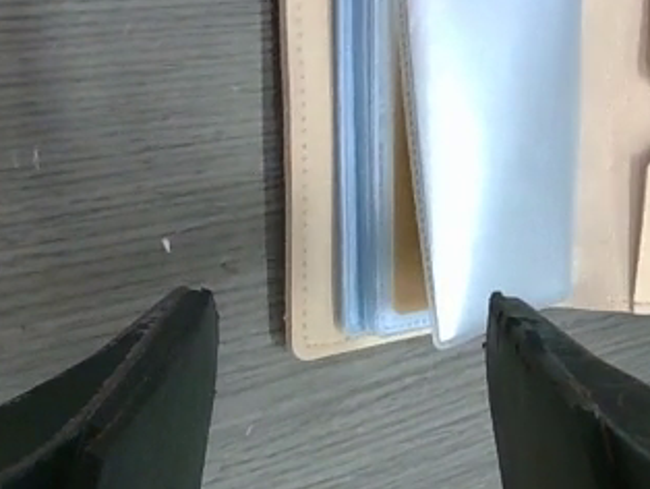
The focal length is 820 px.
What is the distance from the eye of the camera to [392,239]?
192 mm

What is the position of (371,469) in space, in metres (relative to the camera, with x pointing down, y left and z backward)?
(0.058, -0.012, -0.212)

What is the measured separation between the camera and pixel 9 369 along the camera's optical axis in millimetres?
168

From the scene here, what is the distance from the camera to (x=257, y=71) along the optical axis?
17.7 cm

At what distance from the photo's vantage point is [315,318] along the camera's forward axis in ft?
0.634

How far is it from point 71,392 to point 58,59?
0.084 m

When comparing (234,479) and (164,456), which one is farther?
(234,479)

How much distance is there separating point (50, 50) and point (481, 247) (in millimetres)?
106

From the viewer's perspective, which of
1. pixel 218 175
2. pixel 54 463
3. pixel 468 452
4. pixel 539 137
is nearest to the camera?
pixel 54 463

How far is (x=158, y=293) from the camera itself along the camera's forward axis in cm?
17.8

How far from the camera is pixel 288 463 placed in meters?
0.201

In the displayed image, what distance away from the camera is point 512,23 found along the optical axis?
18.8cm

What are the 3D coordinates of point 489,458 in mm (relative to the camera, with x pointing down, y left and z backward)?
(60, -46, -229)

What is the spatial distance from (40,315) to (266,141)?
0.060 meters

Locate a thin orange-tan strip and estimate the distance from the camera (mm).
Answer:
(410, 257), 195 mm

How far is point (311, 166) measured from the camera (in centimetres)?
18.3

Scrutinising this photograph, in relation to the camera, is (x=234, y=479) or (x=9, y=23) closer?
(x=9, y=23)

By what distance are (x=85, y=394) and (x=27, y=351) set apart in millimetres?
78
